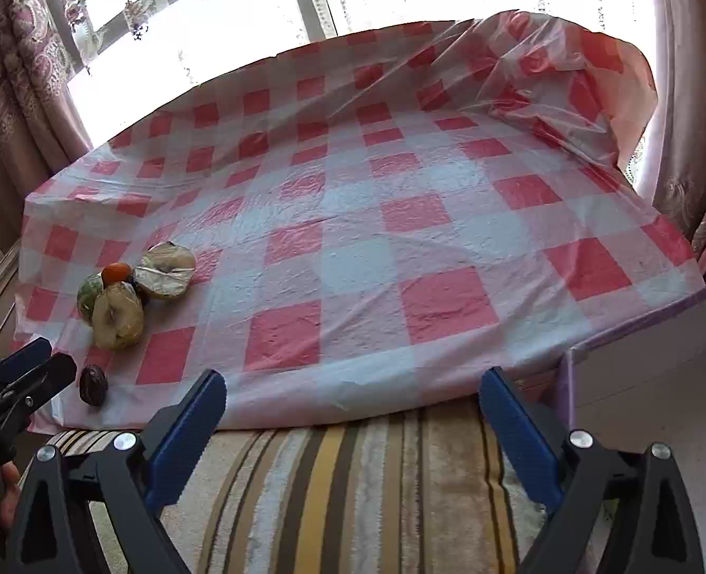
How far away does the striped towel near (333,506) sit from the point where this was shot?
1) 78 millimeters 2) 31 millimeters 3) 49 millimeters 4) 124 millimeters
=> 4)
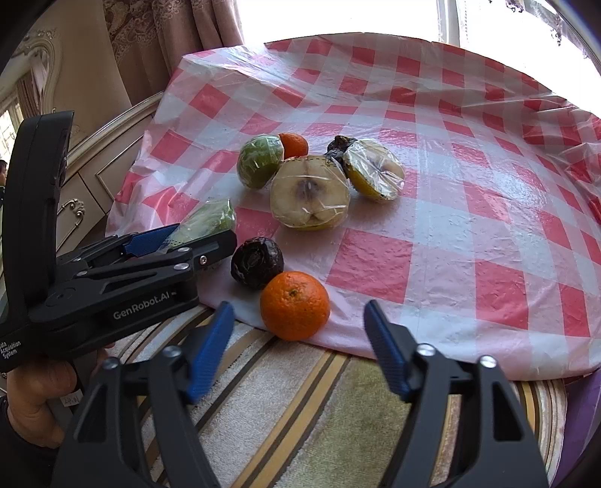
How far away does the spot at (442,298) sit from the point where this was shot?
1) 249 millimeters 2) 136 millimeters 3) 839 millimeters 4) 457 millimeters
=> 2)
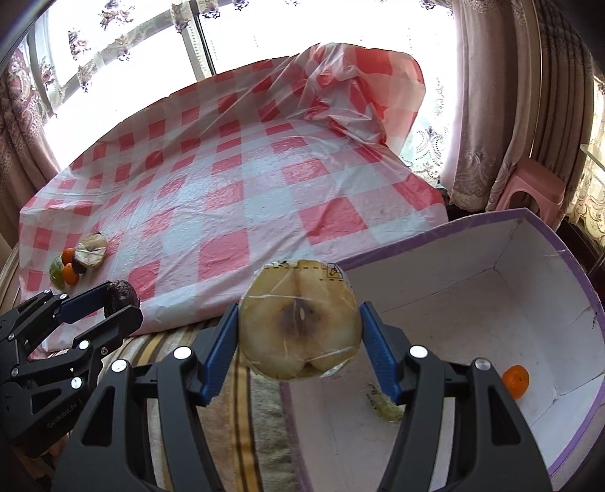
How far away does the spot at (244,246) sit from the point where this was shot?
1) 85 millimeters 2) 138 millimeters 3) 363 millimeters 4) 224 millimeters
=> 4)
